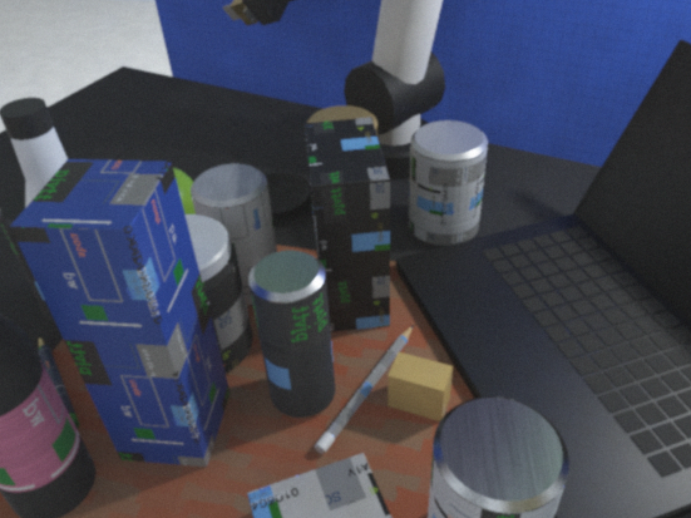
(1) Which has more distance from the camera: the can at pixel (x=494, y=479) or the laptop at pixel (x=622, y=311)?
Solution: Between the laptop at pixel (x=622, y=311) and the can at pixel (x=494, y=479), the more distant from the lens is the laptop.
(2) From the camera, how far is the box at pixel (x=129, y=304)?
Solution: In camera coordinates, the box at pixel (x=129, y=304) has a depth of 37.3 cm.
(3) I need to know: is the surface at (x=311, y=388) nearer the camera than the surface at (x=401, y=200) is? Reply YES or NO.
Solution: YES
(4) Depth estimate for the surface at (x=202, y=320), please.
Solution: The photo places the surface at (x=202, y=320) at a depth of 45.5 cm.
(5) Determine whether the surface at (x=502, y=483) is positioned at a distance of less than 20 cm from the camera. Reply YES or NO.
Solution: NO
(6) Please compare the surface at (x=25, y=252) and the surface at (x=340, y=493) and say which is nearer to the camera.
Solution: Of the surface at (x=25, y=252) and the surface at (x=340, y=493), the lower depth value goes to the surface at (x=25, y=252).
